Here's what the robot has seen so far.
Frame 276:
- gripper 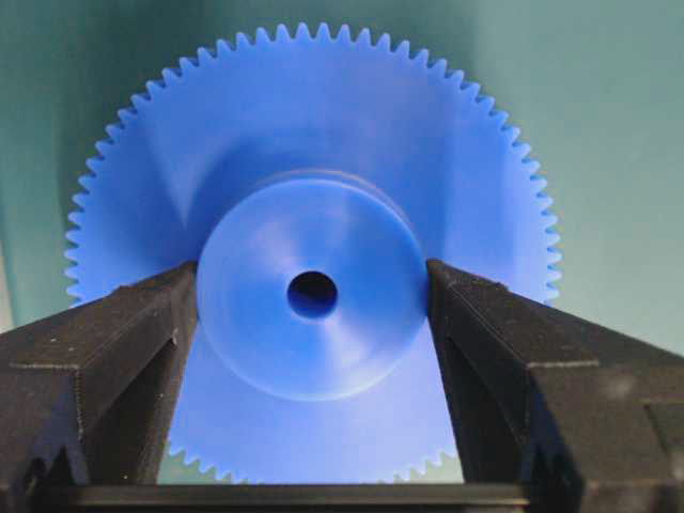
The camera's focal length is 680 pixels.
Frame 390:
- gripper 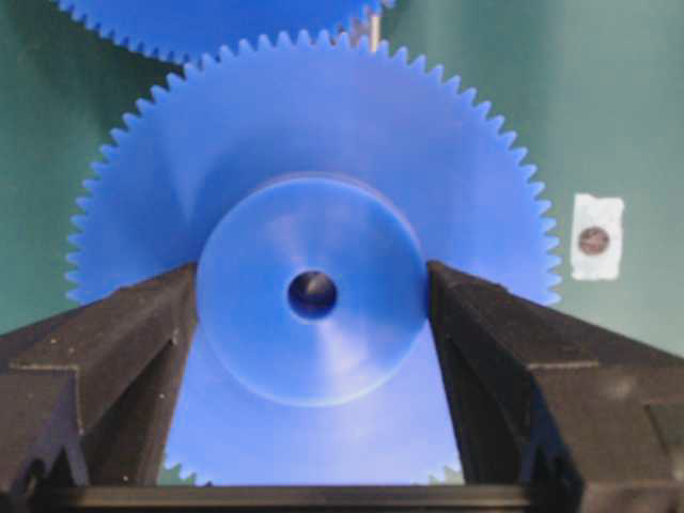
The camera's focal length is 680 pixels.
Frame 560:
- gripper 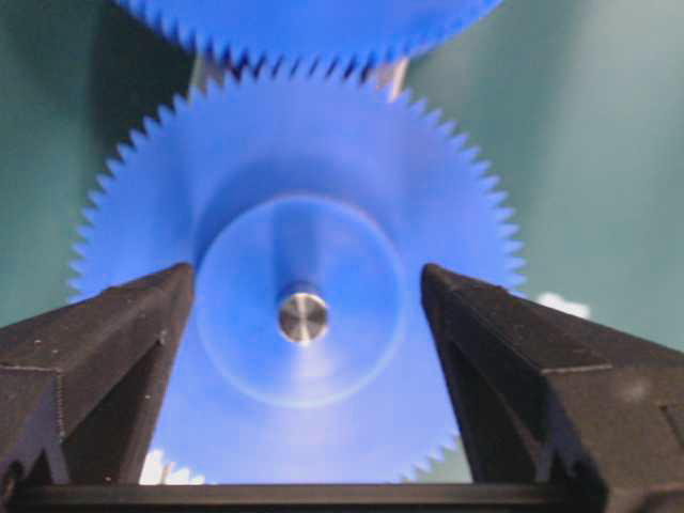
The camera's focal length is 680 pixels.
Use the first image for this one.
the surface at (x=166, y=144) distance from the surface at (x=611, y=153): 11.5 cm
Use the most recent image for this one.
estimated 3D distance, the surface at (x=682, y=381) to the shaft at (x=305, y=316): 8.7 cm
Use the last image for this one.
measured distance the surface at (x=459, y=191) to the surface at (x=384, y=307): 3.8 cm
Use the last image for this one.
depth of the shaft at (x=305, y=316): 16.1 cm
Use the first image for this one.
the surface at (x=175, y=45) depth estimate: 16.7 cm
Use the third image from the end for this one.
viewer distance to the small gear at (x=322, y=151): 16.2 cm
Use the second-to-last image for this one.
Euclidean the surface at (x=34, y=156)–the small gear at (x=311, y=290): 14.6 cm
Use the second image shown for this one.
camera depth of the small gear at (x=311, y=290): 16.6 cm
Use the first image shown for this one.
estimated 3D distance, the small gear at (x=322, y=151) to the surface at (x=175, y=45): 4.5 cm
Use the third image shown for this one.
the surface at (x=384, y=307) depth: 18.0 cm
